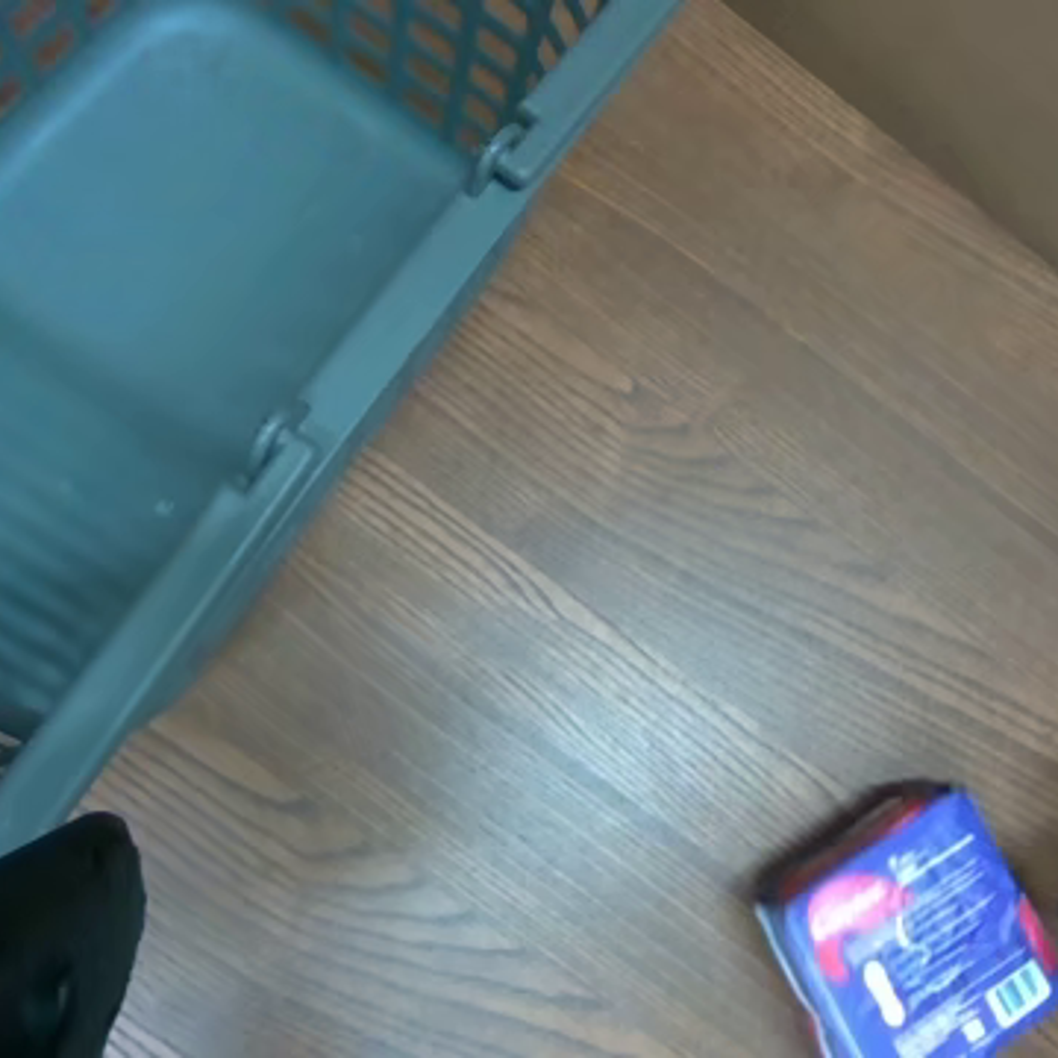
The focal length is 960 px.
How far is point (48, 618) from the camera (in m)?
0.45
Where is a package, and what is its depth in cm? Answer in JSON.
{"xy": [918, 956], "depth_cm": 47.2}
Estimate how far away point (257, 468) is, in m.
0.23
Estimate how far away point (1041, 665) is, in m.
0.58
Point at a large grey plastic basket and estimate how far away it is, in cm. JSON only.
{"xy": [95, 236], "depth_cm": 48.6}
